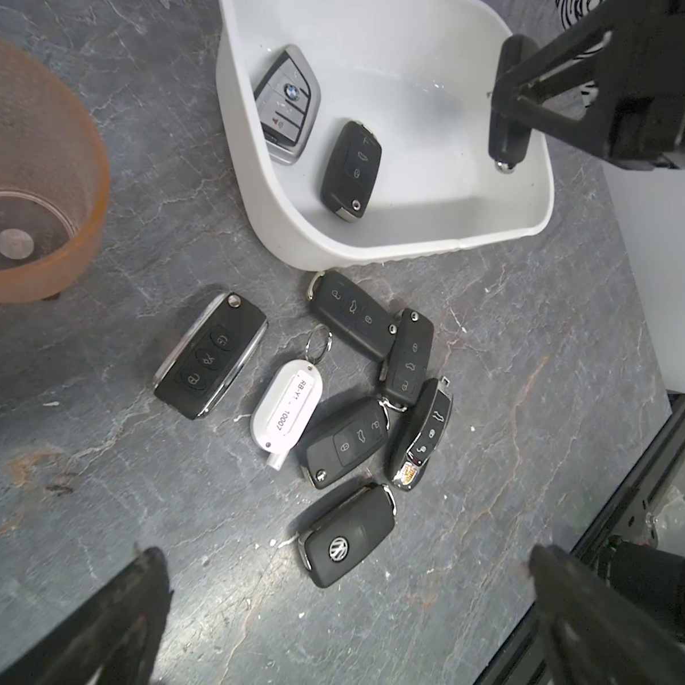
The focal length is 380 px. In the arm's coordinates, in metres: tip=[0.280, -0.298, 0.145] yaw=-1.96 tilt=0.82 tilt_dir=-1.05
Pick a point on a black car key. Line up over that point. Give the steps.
Black car key: pixel (355, 526)
Spot straight below the gripper: (211, 478)
Gap right in the picture ≈ 0.082 m
Gap up in the picture ≈ -0.031 m
Picture right, in the arm's axes = (cos(yaw), sin(yaw)) = (cos(-1.96), sin(-1.96)) = (-0.379, -0.925)
Picture up, in the arm's axes = (-sin(yaw), cos(yaw)) = (0.925, -0.379)
Move = gap right × picture right + gap up × picture up = 0.082 × (-0.379, -0.925) + (-0.031) × (0.925, -0.379) = (-0.060, -0.064) m
Goal = tip + move = (0.280, -0.298) + (-0.060, -0.064) = (0.220, -0.362) m
Length of the move = √((-0.060)² + (-0.064)²) = 0.088 m
Already lined up (within 0.02 m)? 0.088 ≥ 0.02, so no
